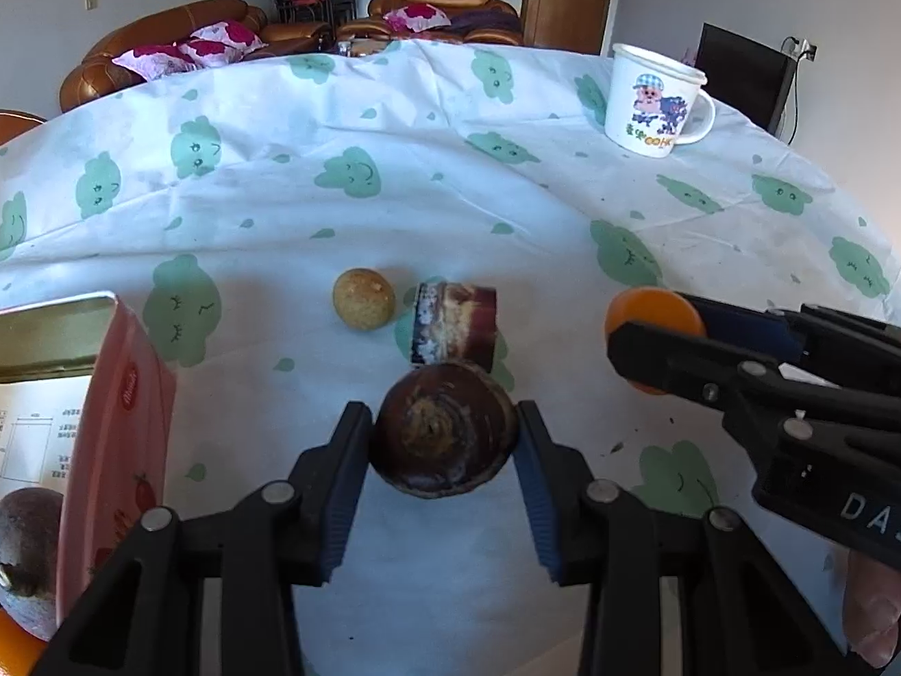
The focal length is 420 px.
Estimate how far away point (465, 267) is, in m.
0.210
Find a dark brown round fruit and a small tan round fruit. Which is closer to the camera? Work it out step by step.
Dark brown round fruit: at (446, 442), depth ≈ 10.3 cm
Small tan round fruit: at (364, 298), depth ≈ 16.5 cm
Comparison: 10.3 < 16.5
Answer: dark brown round fruit
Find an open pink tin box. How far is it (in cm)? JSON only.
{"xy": [117, 421], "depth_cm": 10.0}
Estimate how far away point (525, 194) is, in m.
0.251
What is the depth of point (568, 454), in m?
0.090
